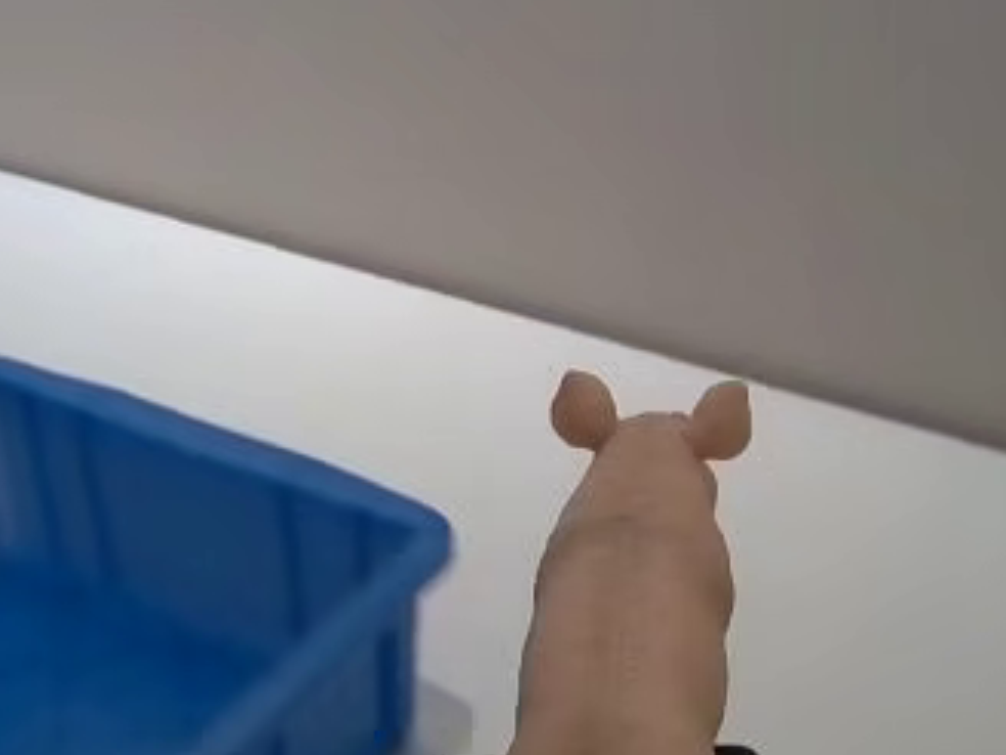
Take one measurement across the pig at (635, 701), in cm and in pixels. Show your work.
Physical size ≈ 2.8 cm
Endpoints: (520, 694), (722, 707)
Size in pixels = √((722 − 520)² + (707 − 694)²) = 202 px
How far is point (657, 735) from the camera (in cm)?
15.6
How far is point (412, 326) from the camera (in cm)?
56.3
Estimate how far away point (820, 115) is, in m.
0.49
